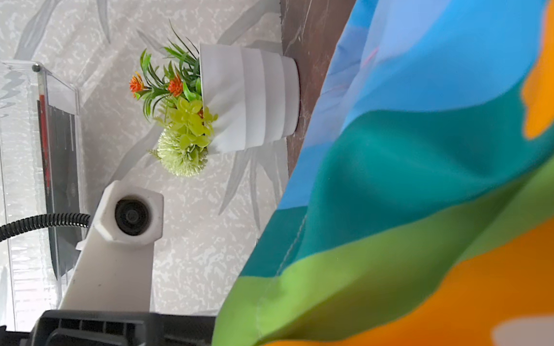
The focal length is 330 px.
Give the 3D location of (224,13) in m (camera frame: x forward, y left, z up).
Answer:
(0.559, 0.090, 0.239)

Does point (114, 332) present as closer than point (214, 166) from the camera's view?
Yes

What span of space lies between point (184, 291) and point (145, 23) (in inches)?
16.49

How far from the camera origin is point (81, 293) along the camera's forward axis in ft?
0.479

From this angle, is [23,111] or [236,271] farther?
[236,271]

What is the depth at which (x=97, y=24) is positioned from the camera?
20.61 inches

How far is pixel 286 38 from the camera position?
475mm

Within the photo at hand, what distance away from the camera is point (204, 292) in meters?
0.544

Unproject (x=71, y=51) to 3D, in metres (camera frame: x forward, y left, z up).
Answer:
(0.515, 0.330, 0.180)

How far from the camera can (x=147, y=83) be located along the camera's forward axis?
400mm

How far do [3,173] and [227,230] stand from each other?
1.064 ft

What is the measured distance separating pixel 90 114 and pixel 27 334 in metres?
0.461

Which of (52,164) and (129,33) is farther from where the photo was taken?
(129,33)

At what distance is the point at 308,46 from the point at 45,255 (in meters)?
0.414

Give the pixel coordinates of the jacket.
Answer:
[497, 171]

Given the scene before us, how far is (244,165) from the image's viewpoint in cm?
55.9

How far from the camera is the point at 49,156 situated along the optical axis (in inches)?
15.91

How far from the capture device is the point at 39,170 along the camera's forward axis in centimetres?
39.8
